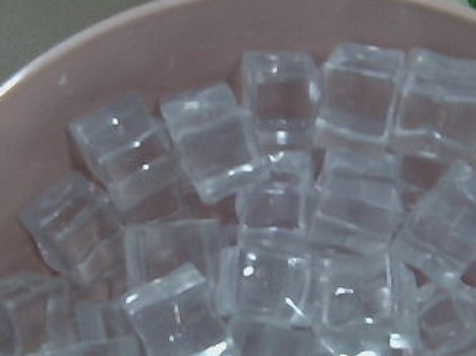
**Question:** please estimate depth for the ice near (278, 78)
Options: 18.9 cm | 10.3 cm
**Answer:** 18.9 cm

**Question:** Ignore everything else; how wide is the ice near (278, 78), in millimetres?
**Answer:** 21 mm.

